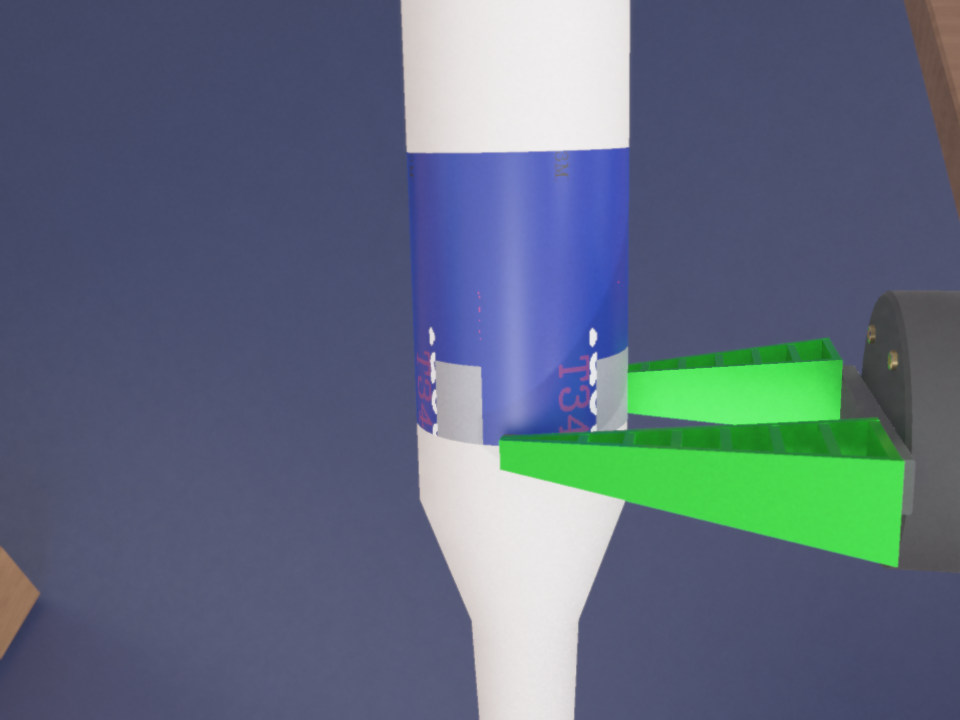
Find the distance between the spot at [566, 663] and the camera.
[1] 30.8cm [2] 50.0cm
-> 1
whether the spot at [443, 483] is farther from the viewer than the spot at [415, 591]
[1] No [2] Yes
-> 1
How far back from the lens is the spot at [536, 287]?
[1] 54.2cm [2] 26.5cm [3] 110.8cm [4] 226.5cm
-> 2
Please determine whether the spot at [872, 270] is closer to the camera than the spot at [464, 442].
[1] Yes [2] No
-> 2
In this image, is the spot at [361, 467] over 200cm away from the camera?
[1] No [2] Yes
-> 1
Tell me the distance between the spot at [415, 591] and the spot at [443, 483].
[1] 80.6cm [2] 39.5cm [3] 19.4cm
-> 1
